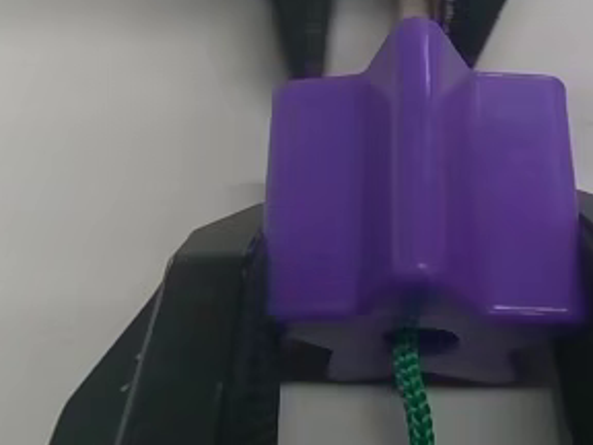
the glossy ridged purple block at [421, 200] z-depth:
7.6 cm
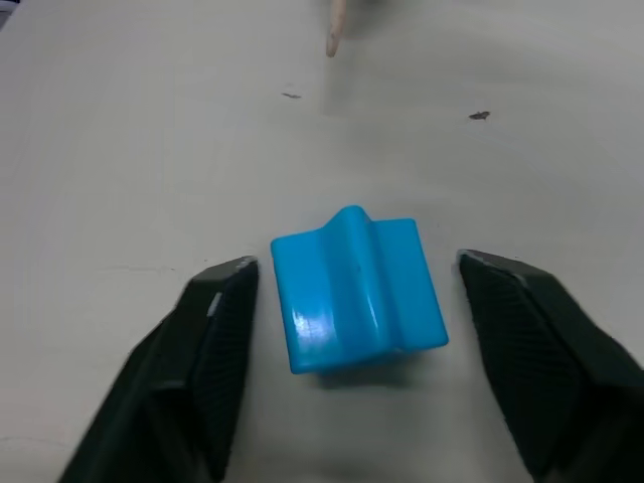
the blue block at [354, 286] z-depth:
8.0 cm
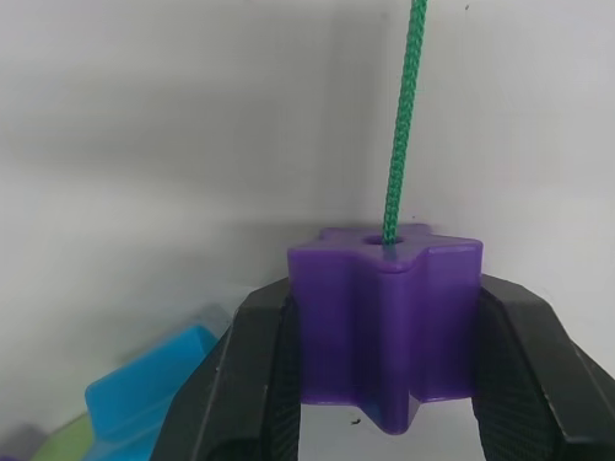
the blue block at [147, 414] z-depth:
9.4 cm
